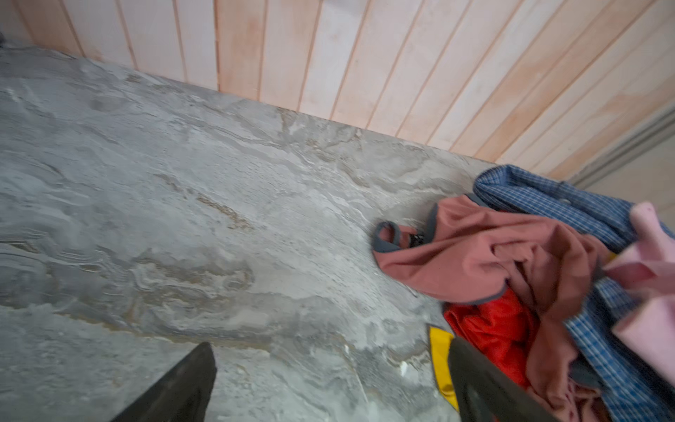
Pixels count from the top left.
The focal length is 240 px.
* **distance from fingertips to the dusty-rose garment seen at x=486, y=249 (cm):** 22.4
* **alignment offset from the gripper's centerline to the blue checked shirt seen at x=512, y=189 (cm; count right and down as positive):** 26.7, 3.4
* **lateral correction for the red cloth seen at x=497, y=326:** right
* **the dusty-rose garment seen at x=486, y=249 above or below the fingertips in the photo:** above
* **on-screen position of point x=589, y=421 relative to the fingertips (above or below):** below
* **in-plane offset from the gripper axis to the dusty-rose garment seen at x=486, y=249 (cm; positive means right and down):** 16.5, 5.2
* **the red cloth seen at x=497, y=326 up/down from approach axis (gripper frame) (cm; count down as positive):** 11.9
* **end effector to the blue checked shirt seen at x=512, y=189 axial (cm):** 25.8
